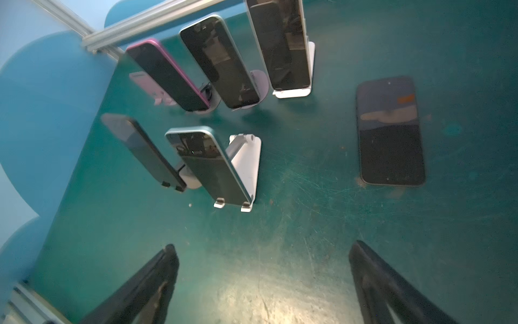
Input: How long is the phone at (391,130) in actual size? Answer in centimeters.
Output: 14.9cm, roughly.
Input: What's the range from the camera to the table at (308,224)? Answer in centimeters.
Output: The table at (308,224) sits about 26.2cm away.
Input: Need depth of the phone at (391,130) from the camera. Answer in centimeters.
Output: The depth is 25.1cm.
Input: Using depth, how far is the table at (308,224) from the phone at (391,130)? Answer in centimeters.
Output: About 16.8cm apart.
